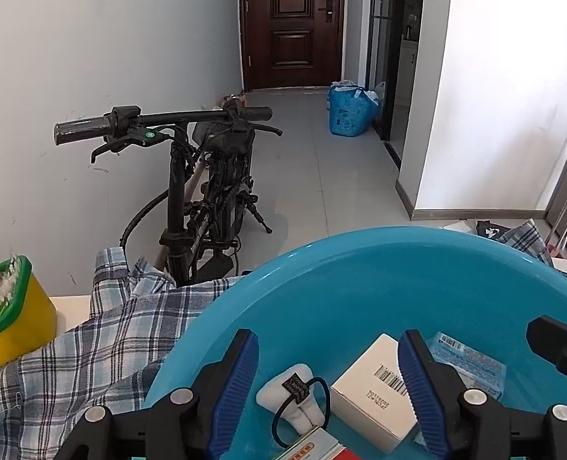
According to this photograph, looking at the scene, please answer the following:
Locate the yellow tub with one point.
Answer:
(19,317)

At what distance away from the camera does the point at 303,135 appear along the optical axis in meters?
2.43

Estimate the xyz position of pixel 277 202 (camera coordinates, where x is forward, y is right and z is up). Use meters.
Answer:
(1.737, -0.034, 0.151)

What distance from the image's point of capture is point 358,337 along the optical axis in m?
0.23

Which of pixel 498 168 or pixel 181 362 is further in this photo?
pixel 498 168

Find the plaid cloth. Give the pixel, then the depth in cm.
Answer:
[74, 359], 24.7 cm

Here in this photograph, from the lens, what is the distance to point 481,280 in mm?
211

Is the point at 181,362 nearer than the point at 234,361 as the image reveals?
No

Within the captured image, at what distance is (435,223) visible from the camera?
152.3cm

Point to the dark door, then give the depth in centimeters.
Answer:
[293,8], 296.6 centimeters

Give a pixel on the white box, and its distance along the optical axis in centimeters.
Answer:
(370, 389), 17.1 centimeters

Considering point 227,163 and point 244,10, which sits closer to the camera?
point 227,163

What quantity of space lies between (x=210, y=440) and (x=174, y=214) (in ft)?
2.00

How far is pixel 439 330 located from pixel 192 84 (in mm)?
2037

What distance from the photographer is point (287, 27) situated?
313.1 centimetres

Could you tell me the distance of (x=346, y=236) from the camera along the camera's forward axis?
0.757 ft

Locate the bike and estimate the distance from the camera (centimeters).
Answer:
(207,196), 93.9 centimeters

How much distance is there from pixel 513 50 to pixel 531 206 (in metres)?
0.98

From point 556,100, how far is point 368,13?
1.90 metres

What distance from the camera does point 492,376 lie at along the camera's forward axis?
185 millimetres

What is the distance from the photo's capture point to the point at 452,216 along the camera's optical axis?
60.03 inches

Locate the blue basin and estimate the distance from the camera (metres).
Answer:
(328, 277), 0.218 metres

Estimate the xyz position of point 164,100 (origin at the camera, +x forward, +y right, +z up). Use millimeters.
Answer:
(1431, -628, 668)
